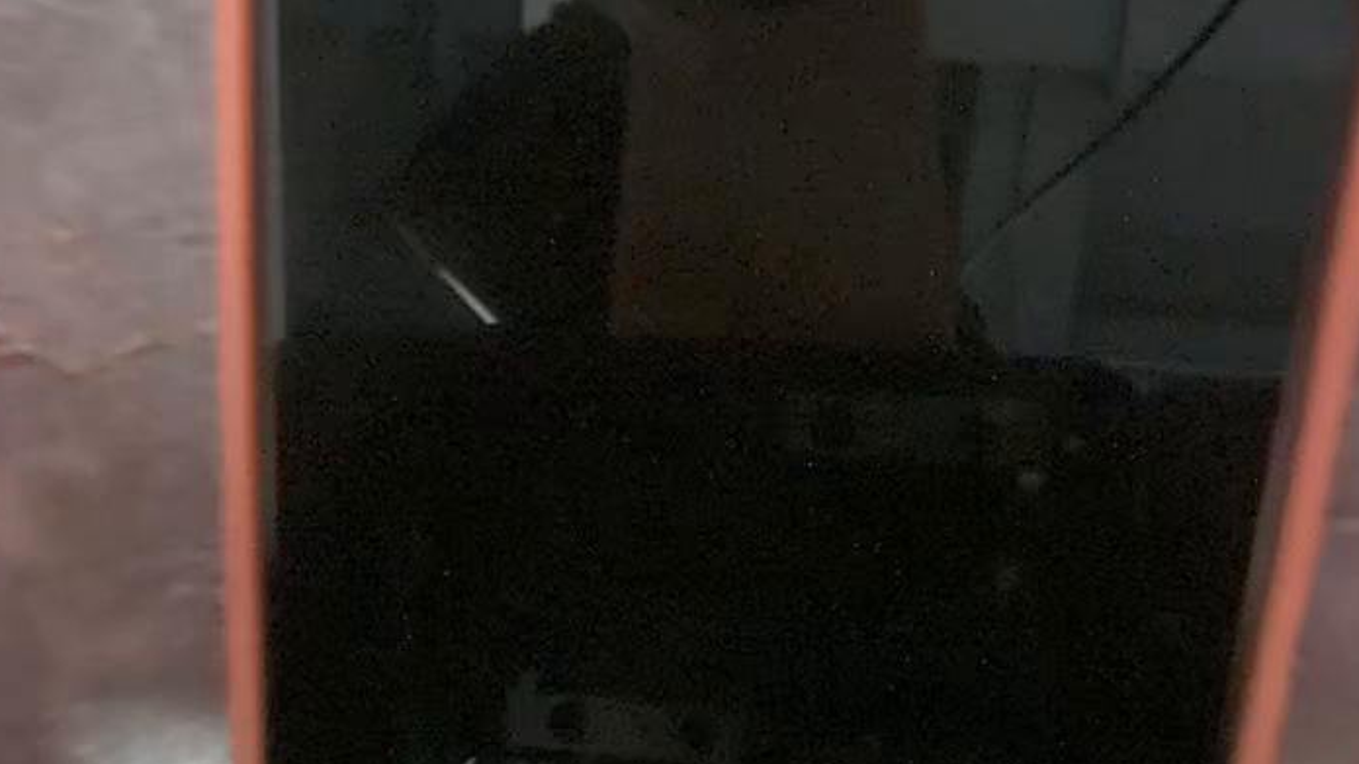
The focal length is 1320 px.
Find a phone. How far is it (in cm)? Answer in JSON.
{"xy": [812, 106], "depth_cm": 8.9}
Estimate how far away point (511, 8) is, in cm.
8.9
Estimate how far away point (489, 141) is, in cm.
9.2
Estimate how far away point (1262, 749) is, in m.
0.10
